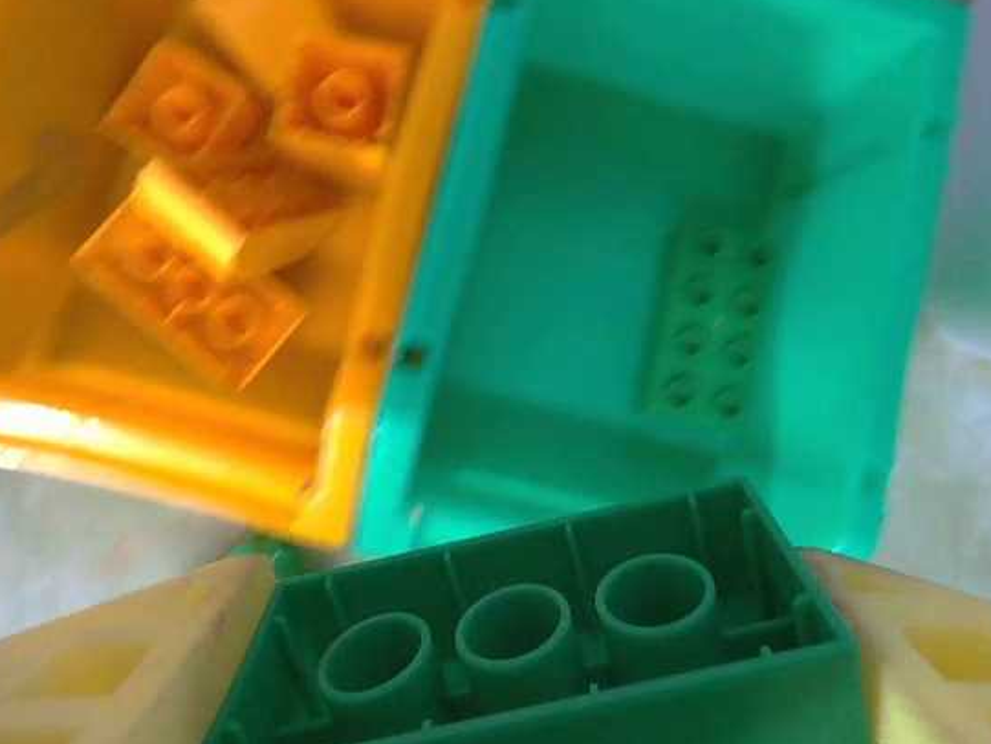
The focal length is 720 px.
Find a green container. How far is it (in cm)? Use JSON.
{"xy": [665, 301], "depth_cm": 23.1}
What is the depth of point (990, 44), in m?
0.24
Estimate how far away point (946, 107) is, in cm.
17.9
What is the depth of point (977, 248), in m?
0.22
